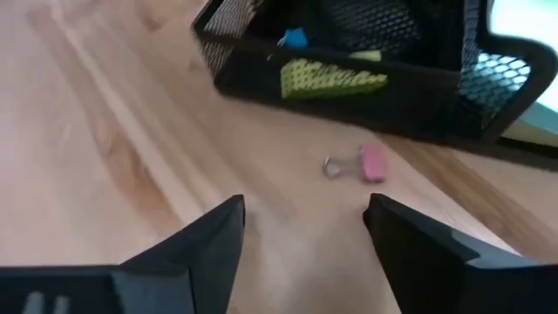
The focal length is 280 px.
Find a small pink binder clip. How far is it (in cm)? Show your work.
Pixel: (369, 166)
Endpoints: (323, 163), (385, 163)
Span in the image = 385 - 323 = 62 px
Physical span: about 2.7 cm
Depth = focal length * physical span / span in the image = 280 * 2.7 / 62 = 12.2 cm
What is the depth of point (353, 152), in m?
0.13
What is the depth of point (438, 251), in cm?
6.6
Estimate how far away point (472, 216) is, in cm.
11.0
